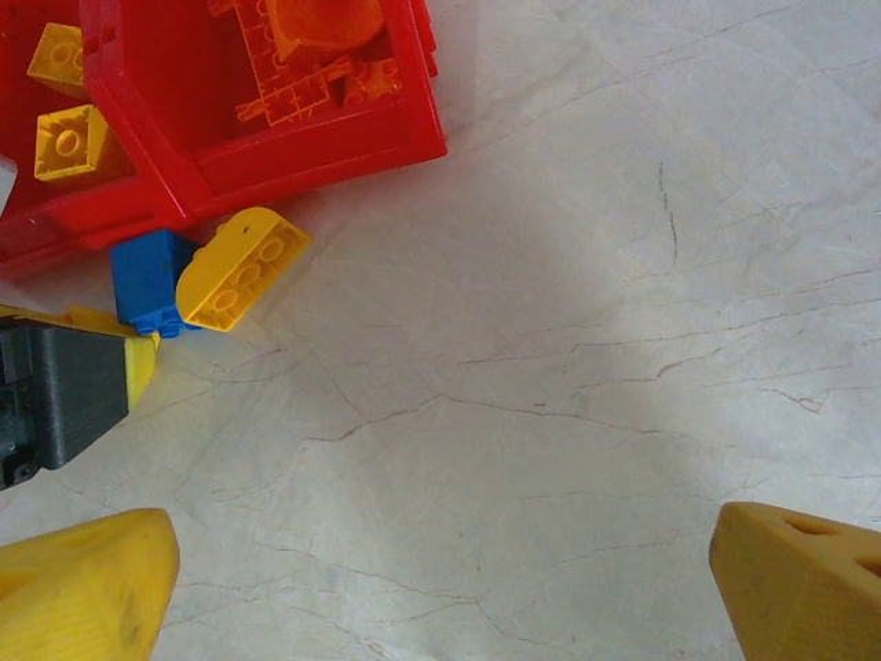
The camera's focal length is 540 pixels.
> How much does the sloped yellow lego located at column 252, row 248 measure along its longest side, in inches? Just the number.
2.5
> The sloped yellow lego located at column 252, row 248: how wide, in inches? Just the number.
1.3
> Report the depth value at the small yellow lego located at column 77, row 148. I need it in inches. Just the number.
9.9
